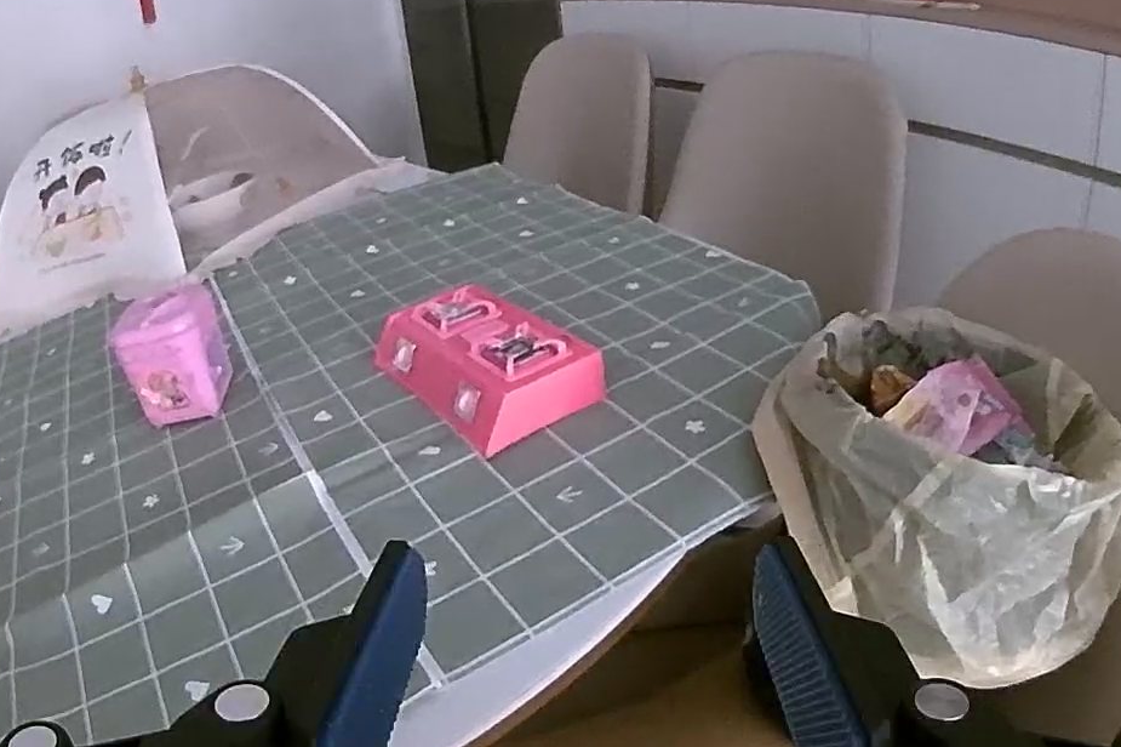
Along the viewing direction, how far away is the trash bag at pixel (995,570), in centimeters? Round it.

34 cm

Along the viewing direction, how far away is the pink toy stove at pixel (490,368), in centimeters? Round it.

51 cm

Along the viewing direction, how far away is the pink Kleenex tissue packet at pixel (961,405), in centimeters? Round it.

42 cm

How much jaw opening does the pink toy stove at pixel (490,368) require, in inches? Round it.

4 in

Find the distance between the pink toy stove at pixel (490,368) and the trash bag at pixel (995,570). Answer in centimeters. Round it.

34 cm

